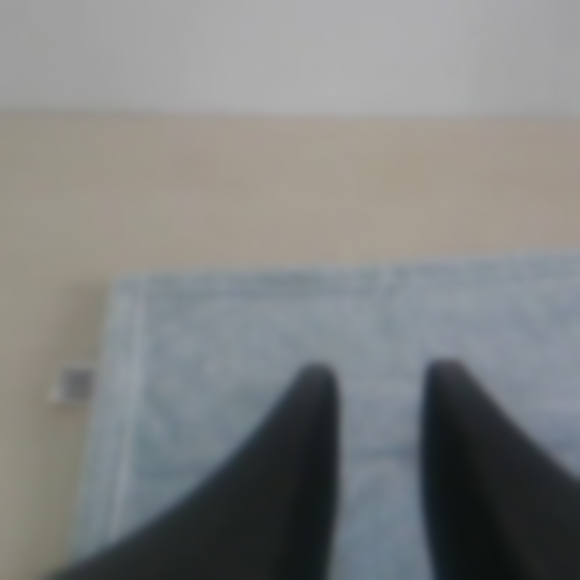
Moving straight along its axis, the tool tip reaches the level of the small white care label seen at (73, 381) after 25.3 centimeters.
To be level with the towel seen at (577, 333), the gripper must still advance 29.9 centimeters.
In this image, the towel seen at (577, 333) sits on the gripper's right.
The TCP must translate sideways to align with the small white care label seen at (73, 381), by 17.0 centimeters to the left.
